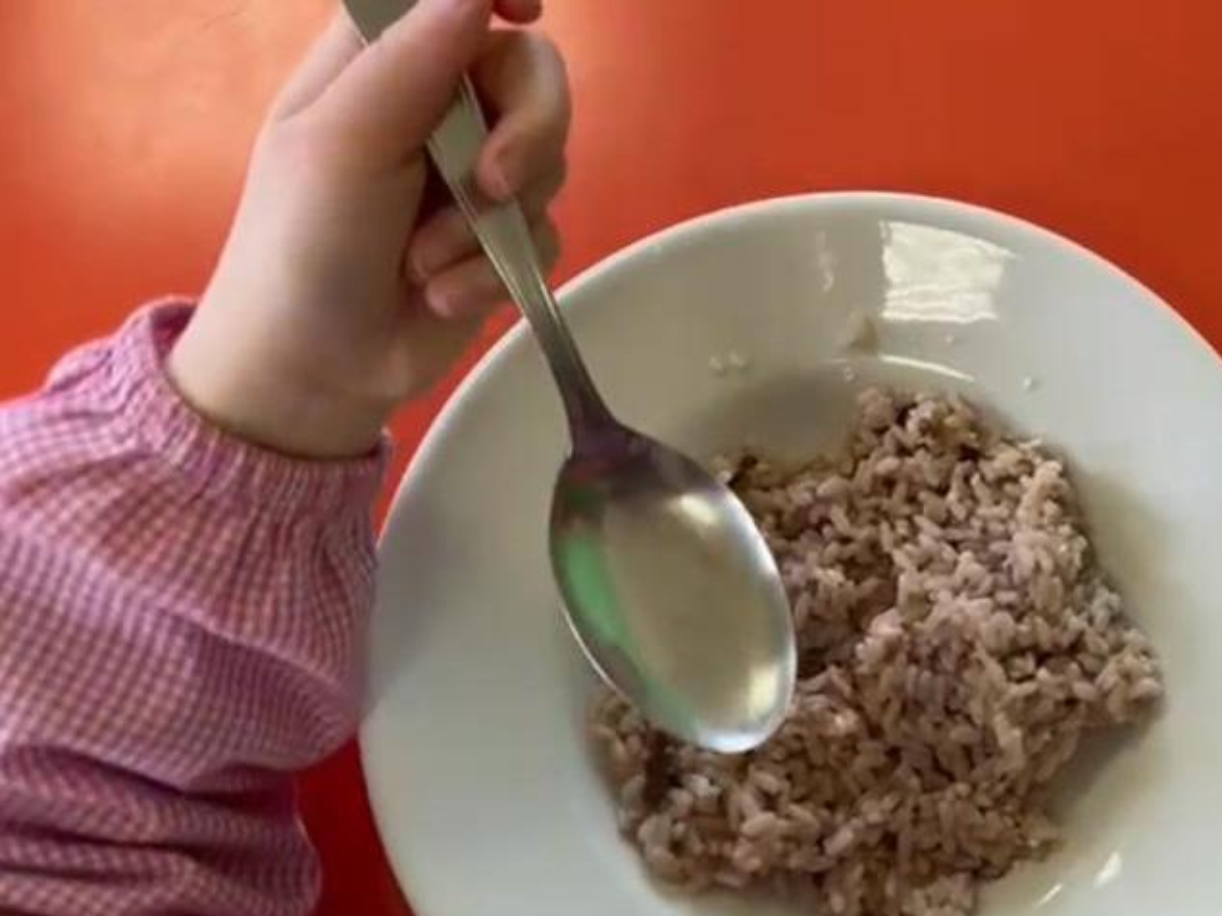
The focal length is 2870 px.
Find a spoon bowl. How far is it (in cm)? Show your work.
Pixel: (670, 593)
Edges: (587, 439), (757, 743)
Span in the image = sqrt((757 - 587)^2 + (743 - 439)^2) = 348 px
Physical span: about 7.9 cm
Distance from the camera = focal length * physical span / span in the image = 2870 * 7.9 / 348 = 65.2 cm
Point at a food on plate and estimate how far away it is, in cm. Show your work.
Pixel: (899, 678)
Edges: (768, 886), (1045, 449)
Span in the image = sqrt((1045 - 768)^2 + (886 - 449)^2) = 517 px
Physical span: about 11.9 cm
Distance from the camera = focal length * physical span / span in the image = 2870 * 11.9 / 517 = 66.1 cm
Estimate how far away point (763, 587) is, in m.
0.66
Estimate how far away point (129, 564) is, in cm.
61.1
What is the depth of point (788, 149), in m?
0.74
